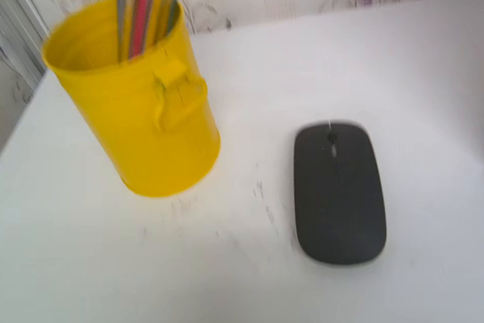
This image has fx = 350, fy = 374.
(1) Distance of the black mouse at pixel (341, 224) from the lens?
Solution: Roughly 21.4 cm
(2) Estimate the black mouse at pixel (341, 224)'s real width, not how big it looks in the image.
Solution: Roughly 5.5 cm
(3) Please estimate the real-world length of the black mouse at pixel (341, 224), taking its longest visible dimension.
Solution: Roughly 10.0 cm
